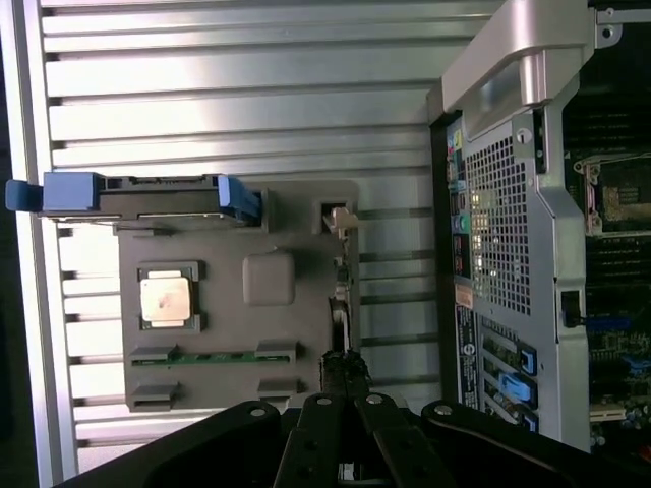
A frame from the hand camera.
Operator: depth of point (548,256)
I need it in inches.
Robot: 8.5 inches
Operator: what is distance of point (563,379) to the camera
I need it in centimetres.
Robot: 21.2 centimetres
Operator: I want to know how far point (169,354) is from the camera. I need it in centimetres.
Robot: 34.8 centimetres
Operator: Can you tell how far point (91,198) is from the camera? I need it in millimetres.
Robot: 210 millimetres
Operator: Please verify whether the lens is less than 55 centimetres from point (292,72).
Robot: Yep
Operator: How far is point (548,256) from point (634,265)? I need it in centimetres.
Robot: 22.0 centimetres
